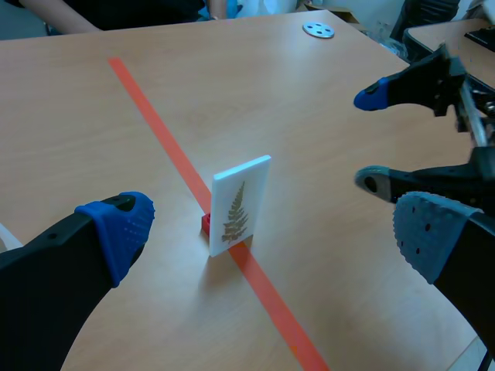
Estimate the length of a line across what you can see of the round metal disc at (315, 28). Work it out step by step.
Actual size ≈ 6.6 cm
Endpoints: (303, 26), (333, 33)
Size in pixels = √((333 - 303)² + (33 - 26)²) = 31 px
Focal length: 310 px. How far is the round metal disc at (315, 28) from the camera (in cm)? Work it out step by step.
Depth = focal length · actual size / size in pixels = 310 · 6.6 / 31 = 66.0 cm
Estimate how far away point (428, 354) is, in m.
0.281
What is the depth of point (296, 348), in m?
0.266
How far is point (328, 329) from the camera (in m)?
0.280
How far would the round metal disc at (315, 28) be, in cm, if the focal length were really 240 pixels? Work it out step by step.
Depth = focal length · actual size / size in pixels = 240 · 6.6 / 31 = 51.1 cm
